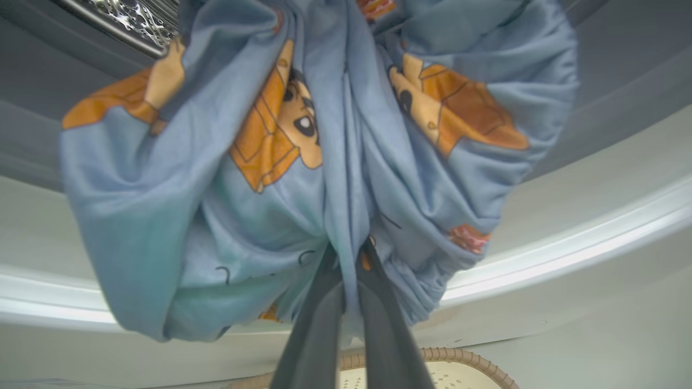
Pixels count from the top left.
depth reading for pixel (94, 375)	200 millimeters
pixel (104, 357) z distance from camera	180 millimeters
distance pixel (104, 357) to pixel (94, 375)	44 millimeters
